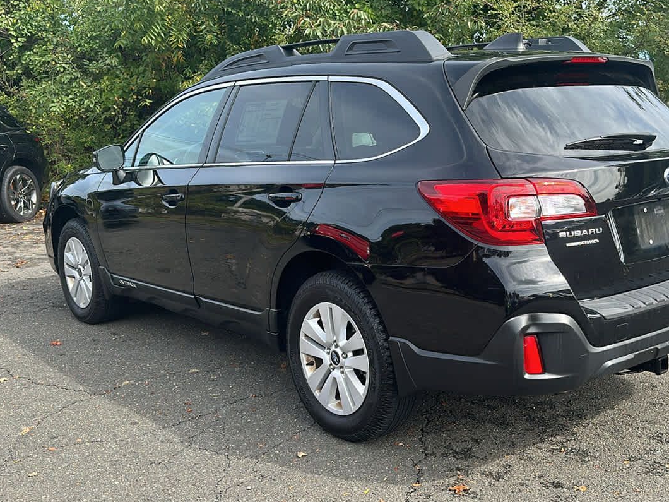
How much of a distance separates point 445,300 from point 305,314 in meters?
0.90

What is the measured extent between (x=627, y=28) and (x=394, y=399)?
10074 mm

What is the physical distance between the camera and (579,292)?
3.27 metres

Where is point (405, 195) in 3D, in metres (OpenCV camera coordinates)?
(0.29, -0.23, 3.47)

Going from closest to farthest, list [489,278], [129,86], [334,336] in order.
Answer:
[489,278]
[334,336]
[129,86]

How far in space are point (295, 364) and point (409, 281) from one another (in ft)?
3.18

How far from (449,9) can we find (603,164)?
921 cm

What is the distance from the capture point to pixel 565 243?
3.25 meters

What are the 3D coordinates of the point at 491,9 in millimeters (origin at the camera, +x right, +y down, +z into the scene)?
(2350, -3624, 12569)

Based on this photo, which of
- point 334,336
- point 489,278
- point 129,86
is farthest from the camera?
point 129,86

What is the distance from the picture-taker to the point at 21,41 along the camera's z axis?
1462 cm

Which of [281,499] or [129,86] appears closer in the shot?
[281,499]

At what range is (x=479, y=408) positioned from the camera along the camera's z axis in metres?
4.25

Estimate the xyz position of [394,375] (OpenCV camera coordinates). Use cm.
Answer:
(26, 53, 364)

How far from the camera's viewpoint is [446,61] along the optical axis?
12.0 feet

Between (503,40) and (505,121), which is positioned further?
(503,40)

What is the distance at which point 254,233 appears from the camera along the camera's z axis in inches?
168

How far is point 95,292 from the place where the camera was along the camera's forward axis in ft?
19.7

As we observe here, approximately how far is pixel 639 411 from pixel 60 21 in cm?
1277

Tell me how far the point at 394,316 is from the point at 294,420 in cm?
99

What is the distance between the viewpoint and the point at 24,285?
7.79m

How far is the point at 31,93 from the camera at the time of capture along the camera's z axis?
525 inches
